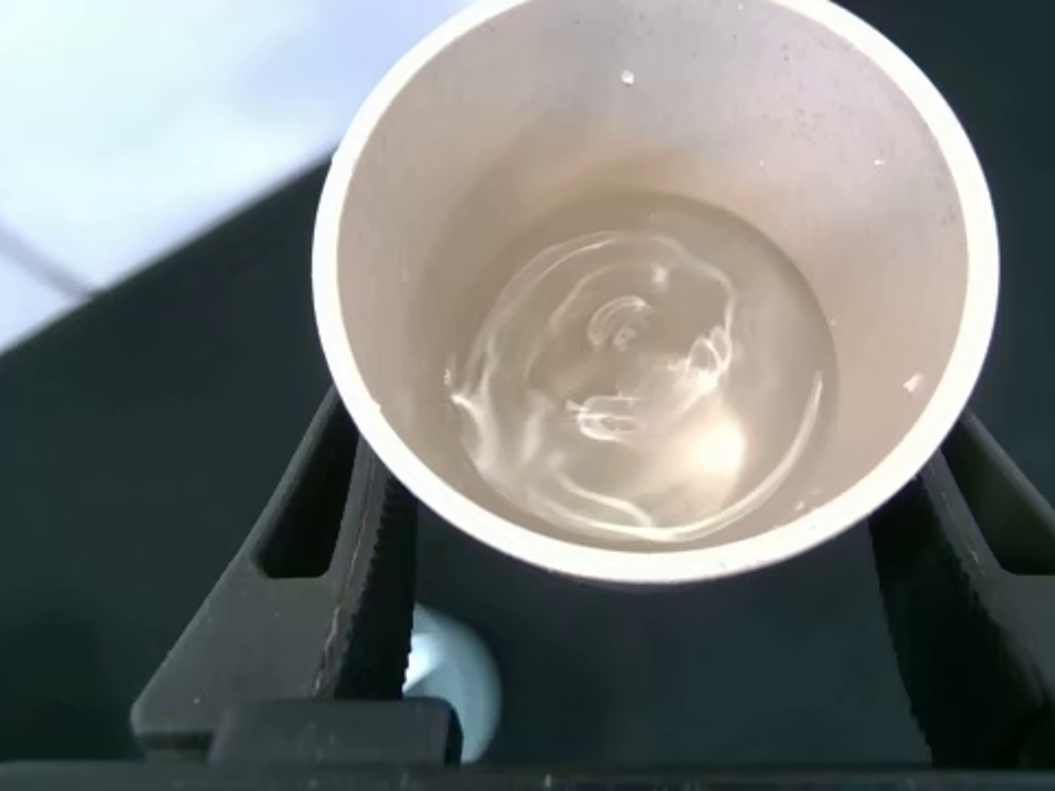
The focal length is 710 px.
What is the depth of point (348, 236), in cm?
8.5
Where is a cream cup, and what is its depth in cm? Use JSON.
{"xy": [651, 132], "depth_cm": 11.4}
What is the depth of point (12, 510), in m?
0.337
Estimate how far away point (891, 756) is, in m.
0.269
